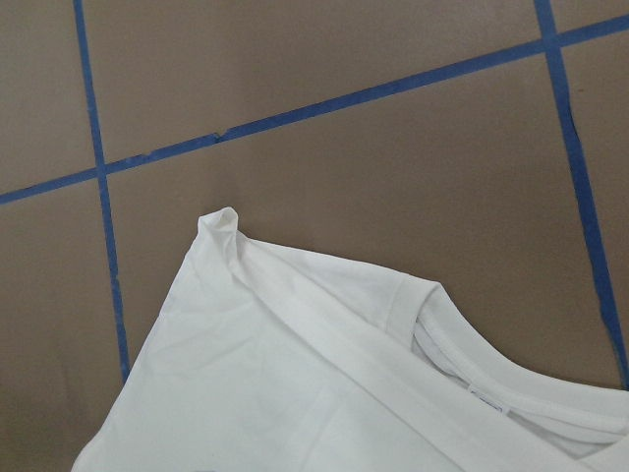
The range from the camera to the surface at column 496, row 146 is 0.324 metres.
In this image, the depth of the surface at column 532, row 283 is roughly 0.315 metres.
The distance between the lens and the surface at column 603, row 249 is 0.303 metres.
The distance between the camera and the surface at column 404, row 222 comes out to 0.342 metres.
The distance between the lens and the surface at column 151, row 185 is 0.408 metres.
The camera is separated from the surface at column 561, row 283 by 0.309 metres.
The scene depth at the surface at column 57, row 141 is 0.442 metres.
